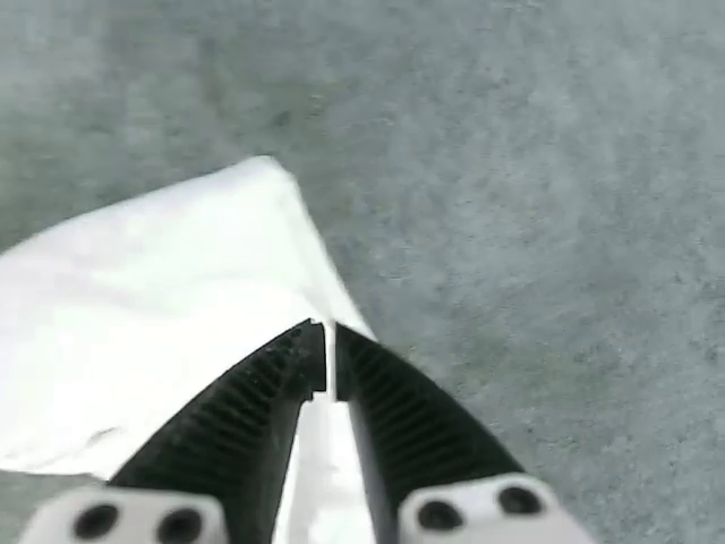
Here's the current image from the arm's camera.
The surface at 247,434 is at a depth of 0.092 m.
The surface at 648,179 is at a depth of 0.233 m.
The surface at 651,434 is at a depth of 0.264 m.
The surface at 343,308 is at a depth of 0.220 m.
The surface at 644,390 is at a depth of 0.257 m.
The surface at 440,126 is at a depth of 0.210 m.
